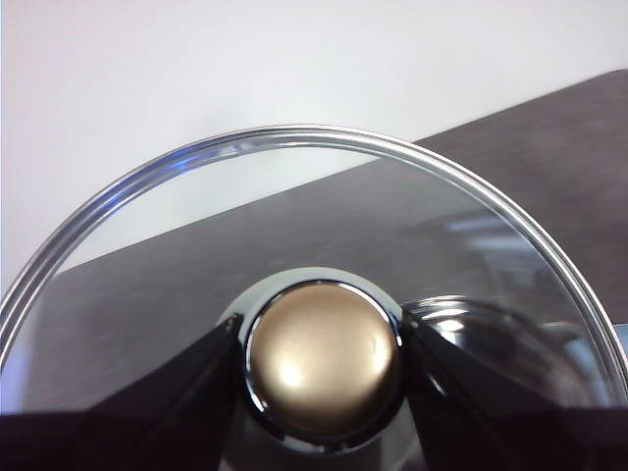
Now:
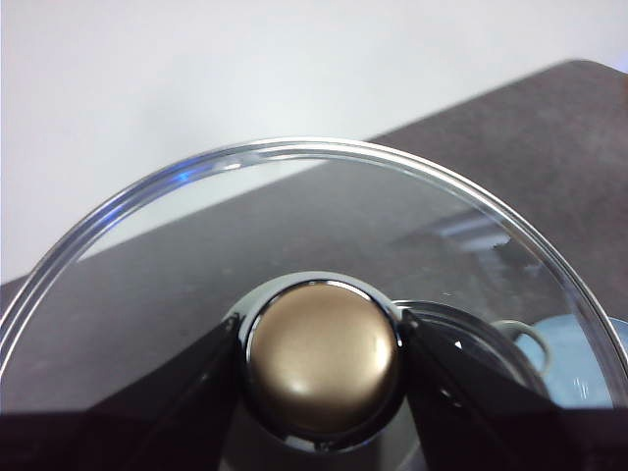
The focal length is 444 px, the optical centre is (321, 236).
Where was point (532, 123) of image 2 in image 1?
[582, 131]
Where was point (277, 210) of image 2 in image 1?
[320, 214]
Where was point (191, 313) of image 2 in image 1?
hidden
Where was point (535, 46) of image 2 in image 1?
[585, 54]
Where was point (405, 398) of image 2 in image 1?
on the gripper
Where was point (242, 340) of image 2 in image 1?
on the gripper
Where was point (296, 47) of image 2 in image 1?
[344, 56]
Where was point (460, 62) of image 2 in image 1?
[507, 70]
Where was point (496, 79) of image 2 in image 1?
[544, 88]
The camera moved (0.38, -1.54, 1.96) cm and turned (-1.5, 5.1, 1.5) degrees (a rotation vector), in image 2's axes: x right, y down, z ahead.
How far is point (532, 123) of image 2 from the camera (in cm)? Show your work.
Match in image 1: (582, 131)
Lens distortion: small
Without the rotation = (582, 131) rotated by (1.5, -5.1, -1.5) degrees = (530, 118)
Parallax in y = 118 - 123 = -5 px, too small to triangulate
Estimated depth ~ 93.3 cm
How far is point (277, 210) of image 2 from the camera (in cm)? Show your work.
Match in image 1: (320, 214)
Lens distortion: small
Without the rotation = (320, 214) rotated by (1.5, -5.1, -1.5) degrees = (280, 203)
Parallax in y = 203 - 210 = -7 px, too small to triangulate
Estimated depth ~ 83.7 cm
